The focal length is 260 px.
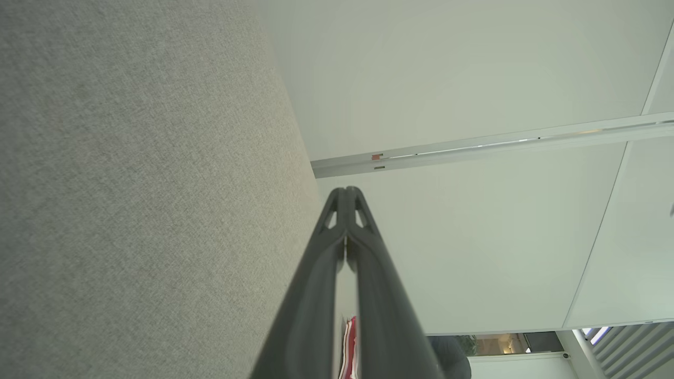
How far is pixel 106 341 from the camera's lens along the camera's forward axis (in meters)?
0.136

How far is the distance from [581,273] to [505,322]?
0.390 metres

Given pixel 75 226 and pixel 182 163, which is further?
pixel 182 163

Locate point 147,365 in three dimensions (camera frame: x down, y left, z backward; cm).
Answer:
(11.8, 12.1, -15.6)

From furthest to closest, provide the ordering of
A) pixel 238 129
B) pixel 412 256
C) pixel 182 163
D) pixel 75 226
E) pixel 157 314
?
1. pixel 412 256
2. pixel 238 129
3. pixel 182 163
4. pixel 157 314
5. pixel 75 226

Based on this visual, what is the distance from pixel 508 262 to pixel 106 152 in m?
1.170

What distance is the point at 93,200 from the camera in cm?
13.5

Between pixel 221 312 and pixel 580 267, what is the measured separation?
48.86 inches

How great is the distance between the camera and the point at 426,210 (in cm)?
88.9

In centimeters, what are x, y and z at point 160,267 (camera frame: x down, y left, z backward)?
(5.8, 11.8, -16.9)

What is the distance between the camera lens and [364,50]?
25.57 inches

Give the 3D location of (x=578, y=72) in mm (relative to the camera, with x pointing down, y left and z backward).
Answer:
(-270, -604, -611)

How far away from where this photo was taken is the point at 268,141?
0.323m

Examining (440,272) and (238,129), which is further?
(440,272)

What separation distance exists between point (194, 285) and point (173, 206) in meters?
0.063

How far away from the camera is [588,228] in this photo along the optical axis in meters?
0.825

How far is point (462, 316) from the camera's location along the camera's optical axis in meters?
1.155

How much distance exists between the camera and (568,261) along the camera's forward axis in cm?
91.0

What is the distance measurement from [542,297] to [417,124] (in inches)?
36.90

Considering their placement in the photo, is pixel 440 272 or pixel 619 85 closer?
pixel 619 85

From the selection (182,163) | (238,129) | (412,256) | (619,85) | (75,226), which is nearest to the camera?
(75,226)

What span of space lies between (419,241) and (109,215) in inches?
37.68

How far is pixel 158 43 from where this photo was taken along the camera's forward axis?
0.181 m
